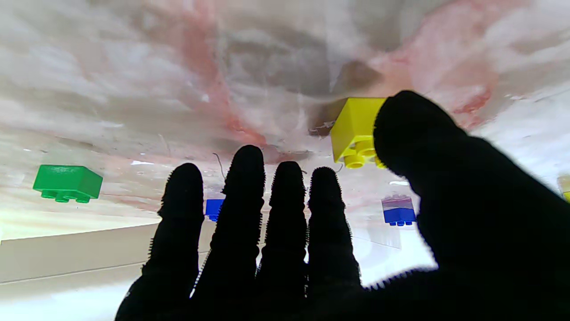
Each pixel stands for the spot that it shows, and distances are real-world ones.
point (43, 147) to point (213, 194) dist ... 15cm.
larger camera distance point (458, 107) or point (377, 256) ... Point (377, 256).
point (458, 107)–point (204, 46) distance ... 12cm.
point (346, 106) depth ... 11cm.
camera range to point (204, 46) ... 8cm.
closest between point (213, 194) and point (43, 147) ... Point (43, 147).
